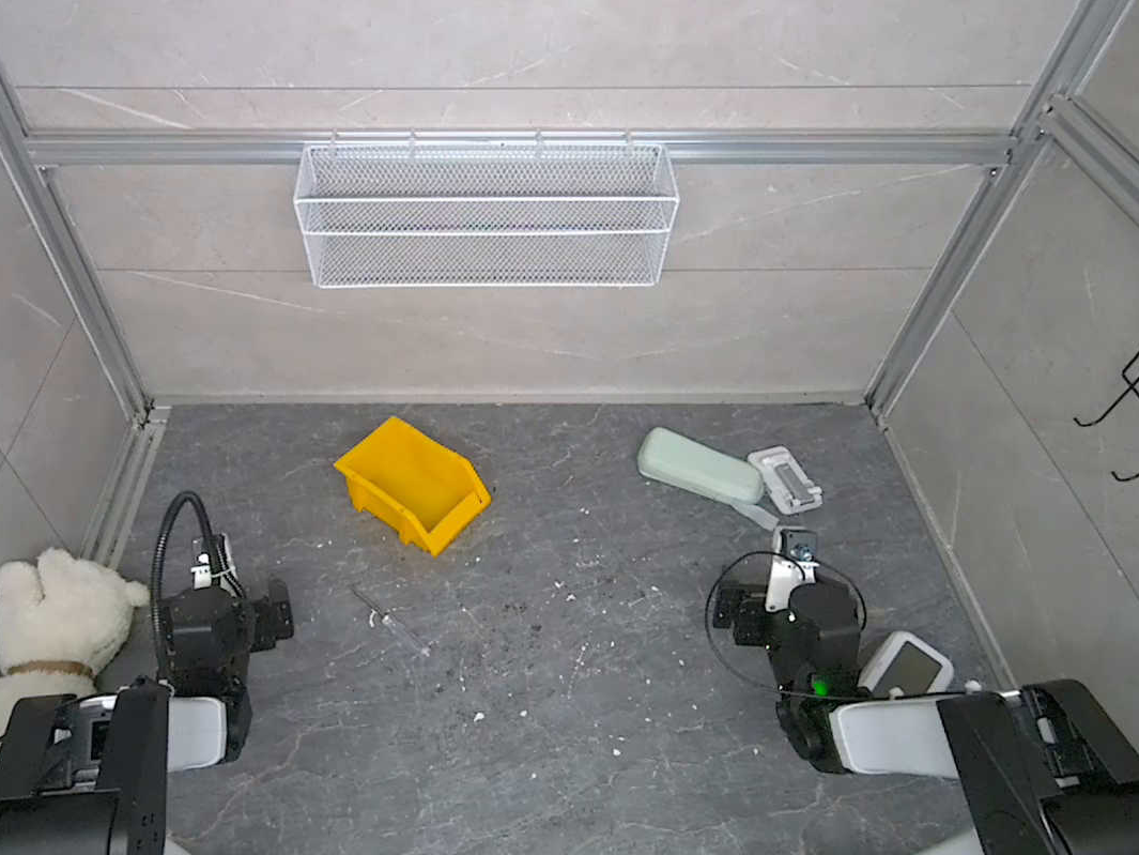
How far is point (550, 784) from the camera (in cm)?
86.1
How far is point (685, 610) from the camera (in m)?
1.001
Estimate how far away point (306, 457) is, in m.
1.170
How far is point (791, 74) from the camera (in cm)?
89.1
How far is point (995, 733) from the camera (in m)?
0.489
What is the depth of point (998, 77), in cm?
89.5
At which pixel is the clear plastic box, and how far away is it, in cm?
(791, 488), 111.0 cm
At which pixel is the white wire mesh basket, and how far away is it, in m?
(355, 228), 0.958 m
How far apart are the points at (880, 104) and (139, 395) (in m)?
1.108
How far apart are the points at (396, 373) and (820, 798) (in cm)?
81.4
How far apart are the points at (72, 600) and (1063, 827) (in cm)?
92.4
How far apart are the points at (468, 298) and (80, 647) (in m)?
0.677
